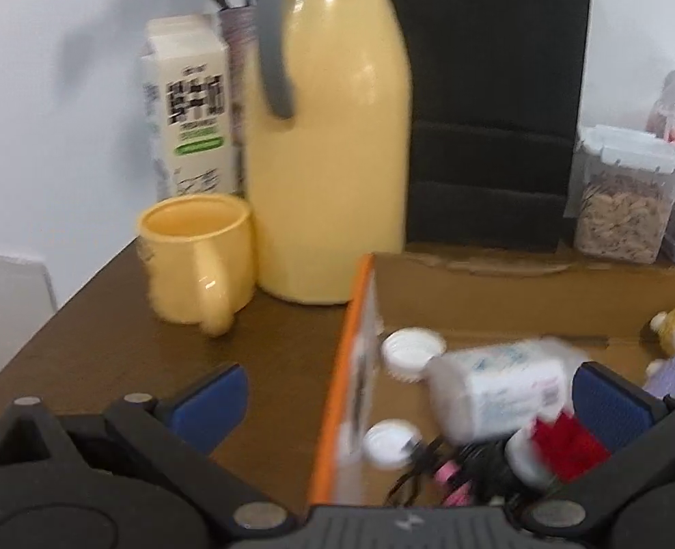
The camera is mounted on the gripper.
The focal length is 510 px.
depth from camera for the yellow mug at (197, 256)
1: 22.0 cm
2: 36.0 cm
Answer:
2
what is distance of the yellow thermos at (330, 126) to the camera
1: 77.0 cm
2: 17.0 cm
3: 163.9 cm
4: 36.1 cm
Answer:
4
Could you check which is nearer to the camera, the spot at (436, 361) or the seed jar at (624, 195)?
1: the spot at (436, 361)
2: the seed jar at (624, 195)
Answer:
1
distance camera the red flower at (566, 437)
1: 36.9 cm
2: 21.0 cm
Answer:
2
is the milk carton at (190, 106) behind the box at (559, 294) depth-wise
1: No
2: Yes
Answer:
2
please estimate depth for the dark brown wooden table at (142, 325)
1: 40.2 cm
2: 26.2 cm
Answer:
1
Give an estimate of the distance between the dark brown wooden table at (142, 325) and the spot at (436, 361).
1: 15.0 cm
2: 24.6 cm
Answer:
2
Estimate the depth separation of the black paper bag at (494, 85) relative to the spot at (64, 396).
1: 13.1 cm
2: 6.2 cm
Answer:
1
